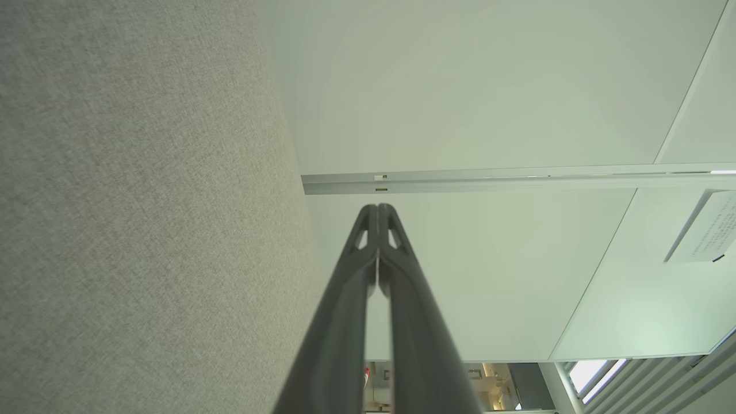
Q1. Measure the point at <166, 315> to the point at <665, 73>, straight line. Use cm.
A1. 95.1

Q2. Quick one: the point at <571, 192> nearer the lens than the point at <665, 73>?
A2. Nope

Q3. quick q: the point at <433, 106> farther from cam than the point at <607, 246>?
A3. Nope

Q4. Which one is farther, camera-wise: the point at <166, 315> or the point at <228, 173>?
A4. point at <228, 173>

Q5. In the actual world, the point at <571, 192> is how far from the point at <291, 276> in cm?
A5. 75.6

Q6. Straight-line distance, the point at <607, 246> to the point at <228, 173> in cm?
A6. 105.0

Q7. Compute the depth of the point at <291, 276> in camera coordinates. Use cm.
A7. 38.9

